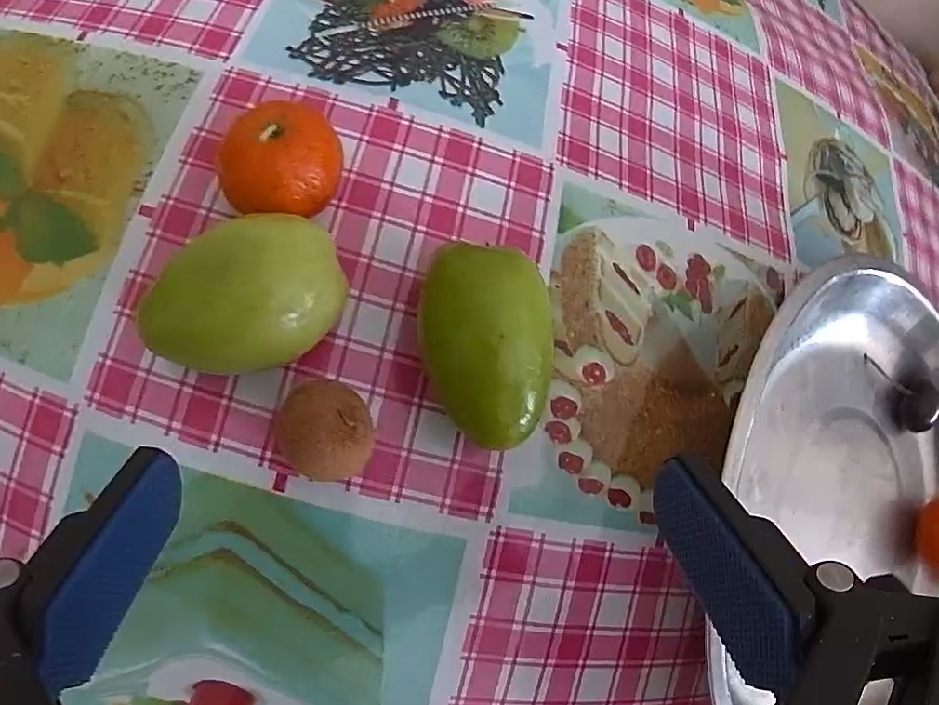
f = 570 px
- Before I pick it up, is the green mango at (250,295) wider than 5 centimetres? (yes/no)
- no
